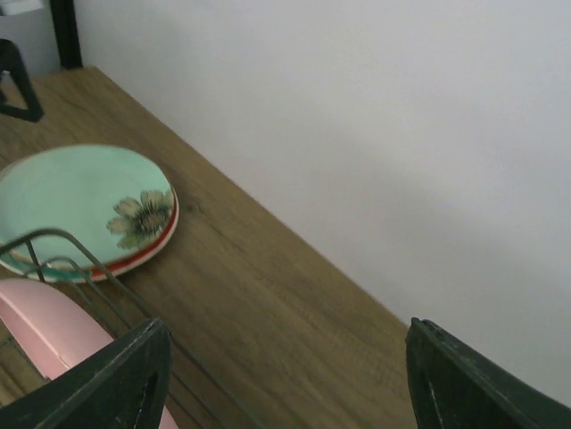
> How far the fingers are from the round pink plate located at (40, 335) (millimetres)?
143
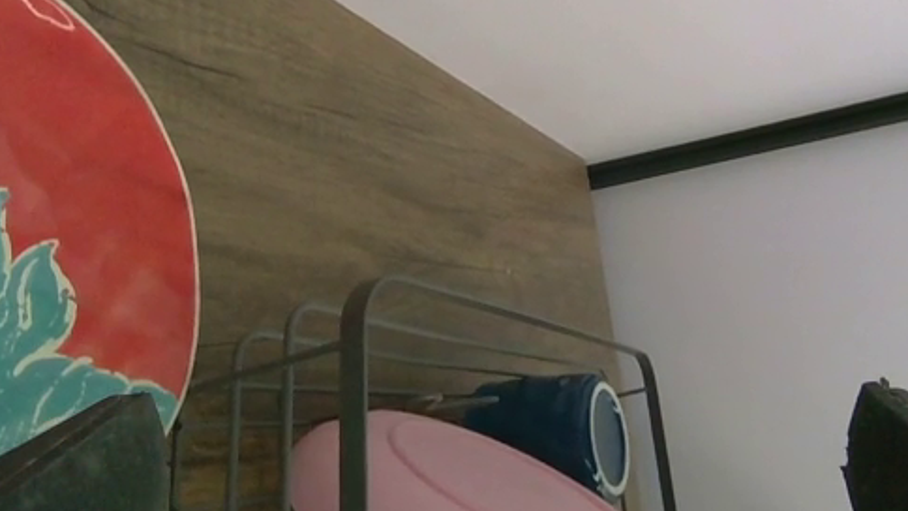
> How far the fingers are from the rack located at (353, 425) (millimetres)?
153
